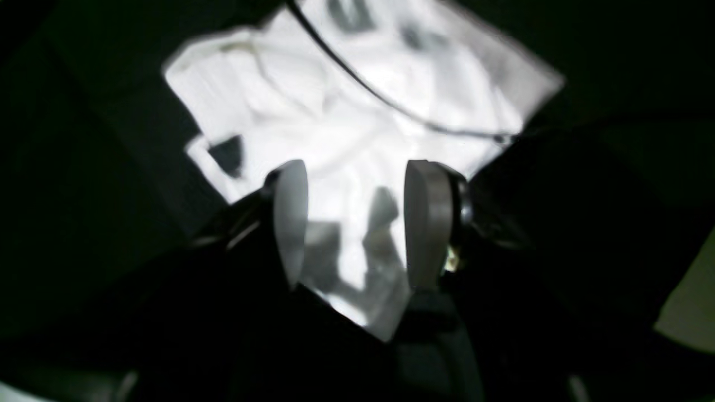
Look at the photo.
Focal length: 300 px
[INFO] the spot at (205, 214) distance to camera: 23 cm
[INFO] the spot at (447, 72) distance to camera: 23 cm
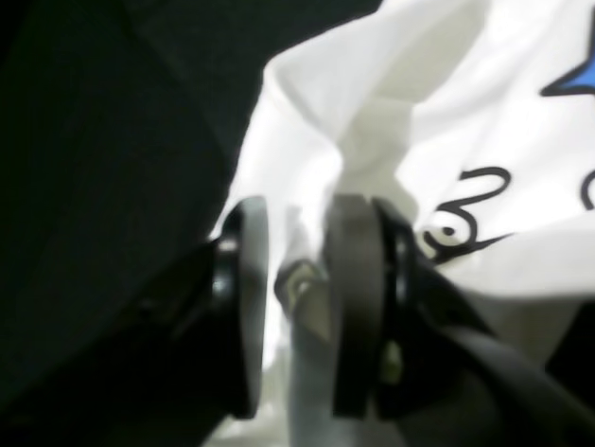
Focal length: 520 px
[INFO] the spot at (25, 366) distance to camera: 35 cm
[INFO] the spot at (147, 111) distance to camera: 32 cm
